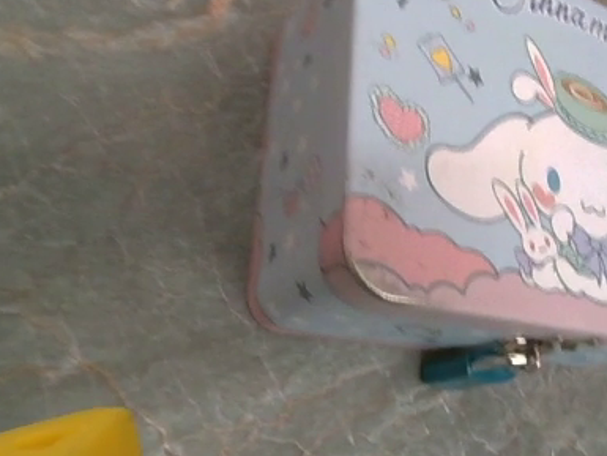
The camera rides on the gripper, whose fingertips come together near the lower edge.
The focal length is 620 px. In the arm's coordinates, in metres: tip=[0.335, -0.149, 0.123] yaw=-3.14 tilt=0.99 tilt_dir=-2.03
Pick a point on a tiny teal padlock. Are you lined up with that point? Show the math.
Tiny teal padlock: at (467, 363)
Going straight down, the gripper lands at: (182, 452)
Offset right in the image ≈ 0.087 m
Offset up in the image ≈ 0.029 m
Image right, in the arm's axes = (cos(yaw), sin(yaw)) = (cos(-3.14), sin(-3.14)) = (-1.000, -0.002)
Image up, in the arm's axes = (-sin(yaw), cos(yaw)) = (0.002, -1.000)
Move = offset right × image right + offset up × image up = 0.087 × (-1.000, -0.002) + 0.029 × (0.002, -1.000) = (-0.087, -0.029) m
Goal = tip + move = (0.335, -0.149) + (-0.087, -0.029) = (0.248, -0.178) m
Length of the move = √((-0.087)² + (-0.029)²) = 0.092 m
Lined up (within 0.02 m)? 0.092 ≥ 0.02, so no
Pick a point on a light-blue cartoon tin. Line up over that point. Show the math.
Light-blue cartoon tin: at (524, 160)
Going straight down, the gripper lands at: (182, 452)
Offset right in the image ≈ 0.070 m
Offset up in the image ≈ 0.081 m
Image right, in the arm's axes = (cos(yaw), sin(yaw)) = (cos(-3.14), sin(-3.14)) = (-1.000, -0.002)
Image up, in the arm's axes = (-sin(yaw), cos(yaw)) = (0.002, -1.000)
Move = offset right × image right + offset up × image up = 0.070 × (-1.000, -0.002) + 0.081 × (0.002, -1.000) = (-0.070, -0.081) m
Goal = tip + move = (0.335, -0.149) + (-0.070, -0.081) = (0.265, -0.230) m
Length of the move = √((-0.070)² + (-0.081)²) = 0.107 m
Already lined up (within 0.02 m)? 0.107 ≥ 0.02, so no
